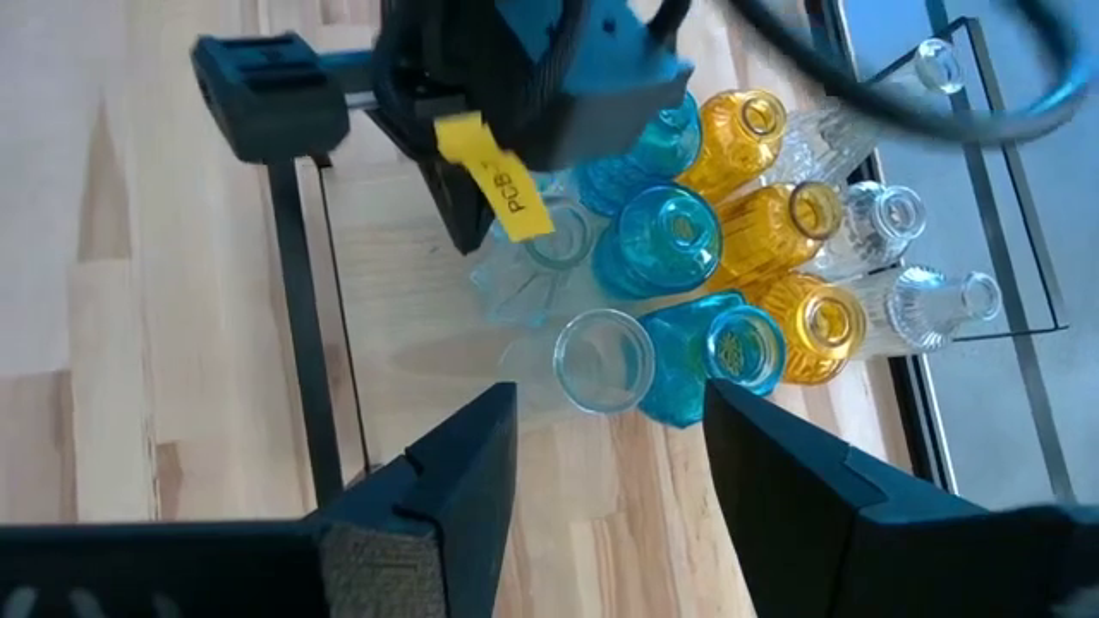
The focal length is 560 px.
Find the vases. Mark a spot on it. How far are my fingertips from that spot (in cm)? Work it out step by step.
Where the fingertips would meet: pixel (614, 404), depth: about 10.9 cm
Vases: pixel (687, 277), depth: about 32.3 cm
Ahead = object depth - fingertip depth = 32.3 - 10.9 = 21.4 cm
Right of the fingertips: about 6.3 cm
Down from the fingertips: about -3.7 cm
Total distance = sqrt(ahead^2 + right^2 + down^2) = sqrt(21.4^2 + 6.3^2 + (-3.7)^2) = 22.6 cm
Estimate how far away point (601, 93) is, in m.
0.151
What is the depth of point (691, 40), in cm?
51.0
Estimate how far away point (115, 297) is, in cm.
36.7
